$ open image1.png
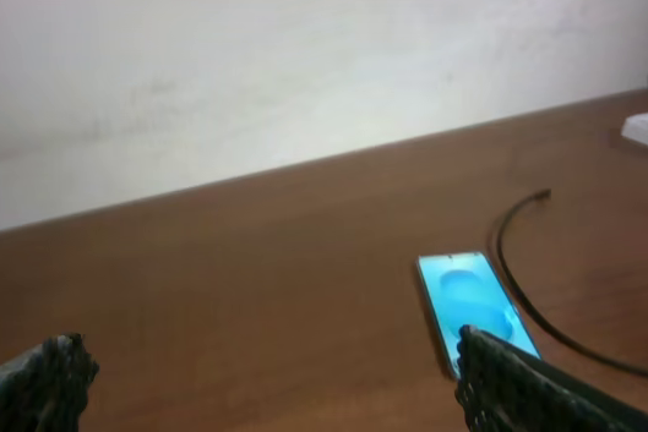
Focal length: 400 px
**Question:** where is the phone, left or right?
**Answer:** right

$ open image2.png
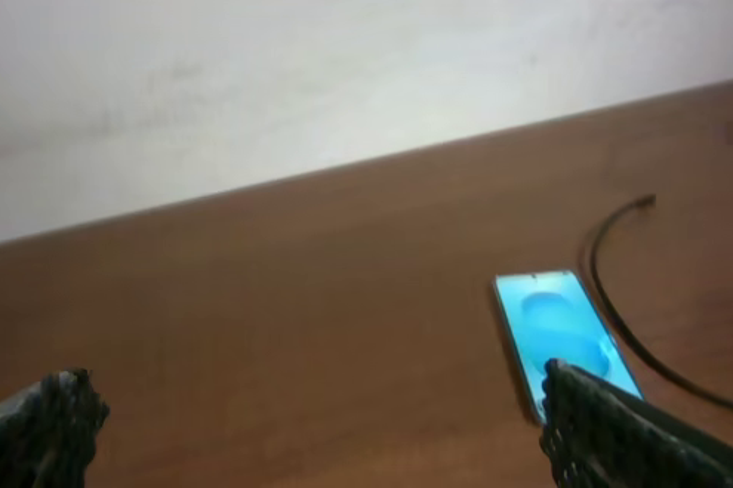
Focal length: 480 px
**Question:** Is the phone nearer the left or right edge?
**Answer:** right

